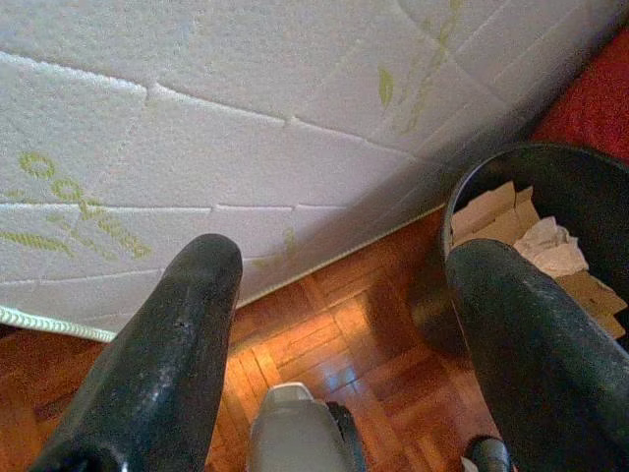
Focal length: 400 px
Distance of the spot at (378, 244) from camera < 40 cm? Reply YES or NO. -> NO
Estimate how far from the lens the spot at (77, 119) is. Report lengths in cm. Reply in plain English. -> Seen from the camera, the spot at (77, 119) lies at a depth of 20.8 cm.
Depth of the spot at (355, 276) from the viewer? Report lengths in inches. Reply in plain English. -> The camera is separated from the spot at (355, 276) by 27.5 in.
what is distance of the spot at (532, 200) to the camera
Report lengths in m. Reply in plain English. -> The z-distance from the camera to the spot at (532, 200) is 0.542 m.
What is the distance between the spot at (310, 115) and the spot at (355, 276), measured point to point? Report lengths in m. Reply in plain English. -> Straight-line distance, the spot at (310, 115) to the spot at (355, 276): 0.442 m.
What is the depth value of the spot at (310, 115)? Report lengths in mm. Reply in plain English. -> In this image, the depth of the spot at (310, 115) is roughly 293 mm.
